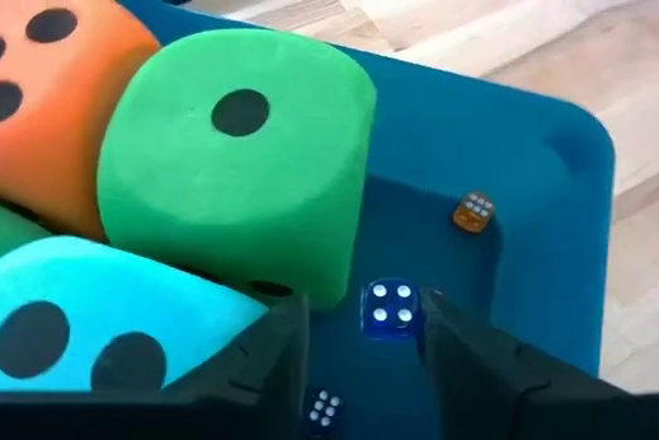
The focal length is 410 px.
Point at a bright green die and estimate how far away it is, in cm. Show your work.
Position in the image: (235, 165)
Endpoints: (114, 113), (362, 188)
Size in pixels = √((362 - 114)² + (188 - 113)²) = 259 px
Real size ≈ 7.8 cm
Distance = focal length · real size / size in pixels = 410 · 7.8 / 259 = 12.3 cm
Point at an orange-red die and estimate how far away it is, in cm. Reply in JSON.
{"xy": [5, 88], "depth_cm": 12.3}
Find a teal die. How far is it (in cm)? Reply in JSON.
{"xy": [84, 337], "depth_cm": 9.5}
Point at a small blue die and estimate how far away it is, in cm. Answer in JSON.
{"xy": [391, 309], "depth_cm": 10.5}
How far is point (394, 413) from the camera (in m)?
0.166
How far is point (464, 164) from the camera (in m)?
0.182
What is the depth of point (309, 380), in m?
0.171
